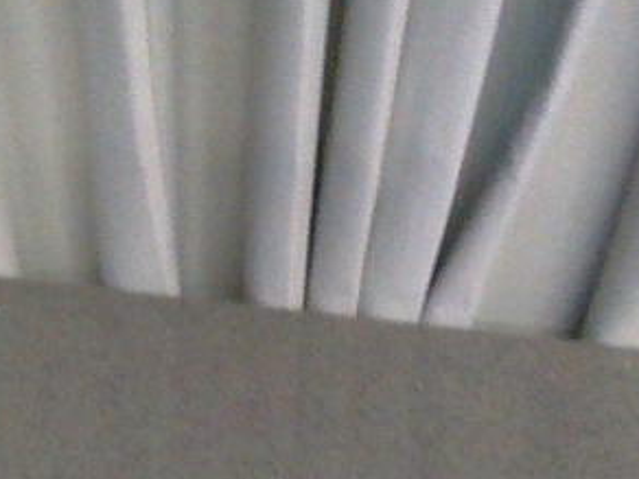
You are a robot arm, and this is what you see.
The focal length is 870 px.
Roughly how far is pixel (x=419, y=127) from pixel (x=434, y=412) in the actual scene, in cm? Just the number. 15.8
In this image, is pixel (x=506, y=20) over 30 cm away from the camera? yes
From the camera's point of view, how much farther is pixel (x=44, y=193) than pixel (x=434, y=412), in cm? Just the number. 7.9
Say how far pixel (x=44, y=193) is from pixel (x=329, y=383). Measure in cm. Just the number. 23.3
